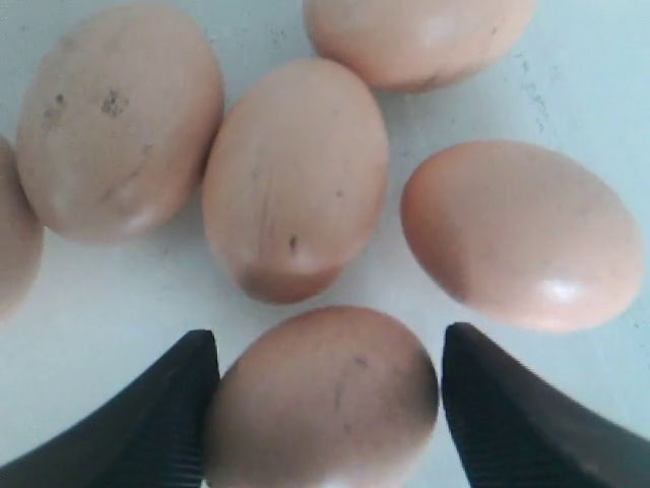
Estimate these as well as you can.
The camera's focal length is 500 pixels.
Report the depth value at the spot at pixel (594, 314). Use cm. 10.6 cm
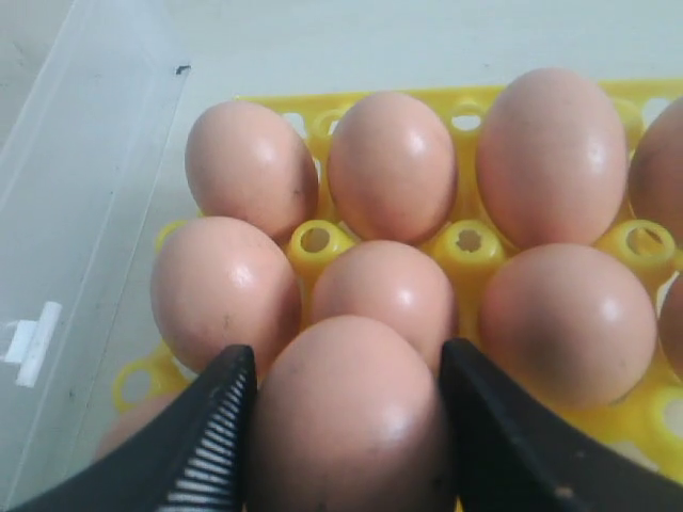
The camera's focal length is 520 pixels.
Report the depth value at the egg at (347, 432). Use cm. 8.6 cm
